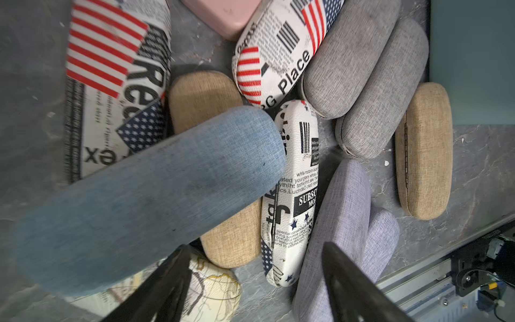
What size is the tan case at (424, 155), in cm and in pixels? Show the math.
Actual size ≈ 15.5 cm
Opposite edges: (424, 83), (424, 219)
Apparent size = 219 − 83 = 136 px
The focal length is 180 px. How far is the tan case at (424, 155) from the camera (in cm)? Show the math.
Depth = focal length × actual size / apparent size = 180 × 15.5 / 136 = 20.5 cm
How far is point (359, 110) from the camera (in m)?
0.183
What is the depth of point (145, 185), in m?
0.099
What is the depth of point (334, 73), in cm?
16.8
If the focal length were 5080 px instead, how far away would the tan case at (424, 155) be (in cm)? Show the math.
Depth = focal length × actual size / apparent size = 5080 × 15.5 / 136 = 579.0 cm
